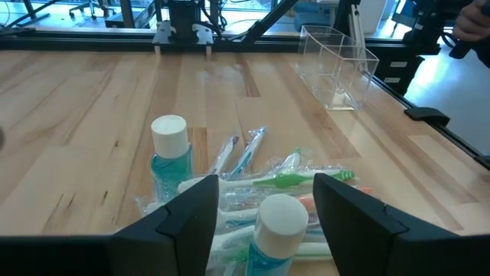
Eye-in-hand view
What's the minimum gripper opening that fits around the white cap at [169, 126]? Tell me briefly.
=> Maybe 0.022 m.
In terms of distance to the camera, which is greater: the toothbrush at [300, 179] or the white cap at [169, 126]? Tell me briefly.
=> I'd go with the toothbrush.
